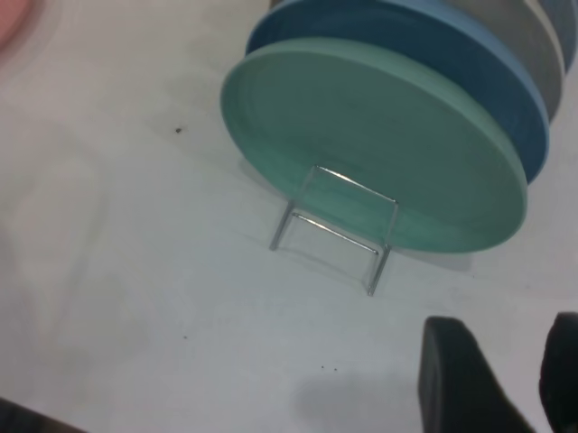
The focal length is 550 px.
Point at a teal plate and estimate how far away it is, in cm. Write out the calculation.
Pixel: (349, 107)
Endpoints: (230, 74), (526, 208)
Size in pixels = √((526 - 230)² + (208 - 74)²) = 325 px
Actual size ≈ 18.2 cm
Depth = focal length × actual size / size in pixels = 550 × 18.2 / 325 = 30.8 cm
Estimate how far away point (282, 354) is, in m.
0.417
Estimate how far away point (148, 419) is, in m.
0.403
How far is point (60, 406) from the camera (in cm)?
40.5
